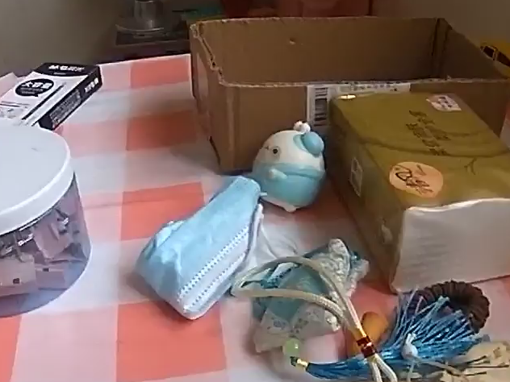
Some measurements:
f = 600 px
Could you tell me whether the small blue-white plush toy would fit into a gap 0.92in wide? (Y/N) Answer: N
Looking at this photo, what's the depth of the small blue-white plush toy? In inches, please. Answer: 14.2in
